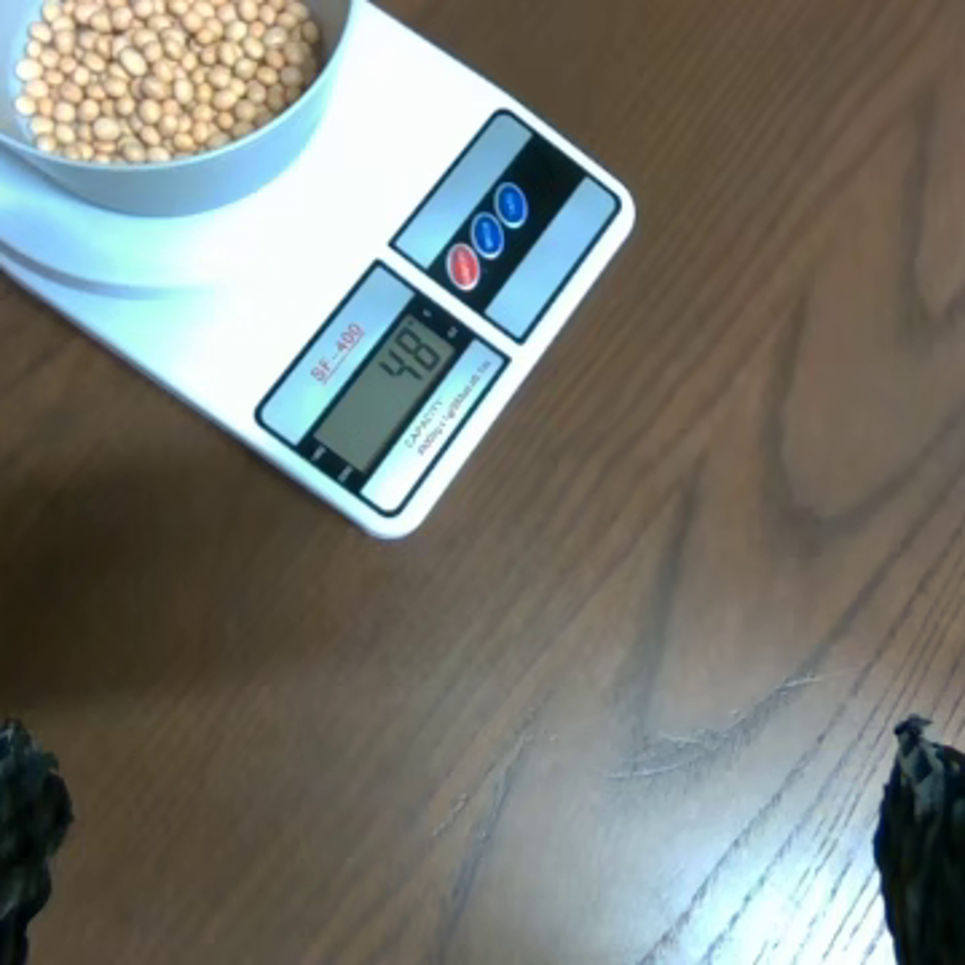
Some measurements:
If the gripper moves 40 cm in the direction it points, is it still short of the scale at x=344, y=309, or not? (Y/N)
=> N.
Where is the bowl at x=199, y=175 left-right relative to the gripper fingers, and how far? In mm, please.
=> About 74 mm left.
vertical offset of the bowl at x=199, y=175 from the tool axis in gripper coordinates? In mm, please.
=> It's 45 mm up.
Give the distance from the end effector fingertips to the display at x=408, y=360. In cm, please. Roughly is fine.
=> The display at x=408, y=360 is 20 cm away.
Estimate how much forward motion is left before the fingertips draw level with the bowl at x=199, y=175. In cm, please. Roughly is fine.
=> The bowl at x=199, y=175 is 17 cm ahead.
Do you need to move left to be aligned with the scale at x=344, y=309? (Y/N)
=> Y.
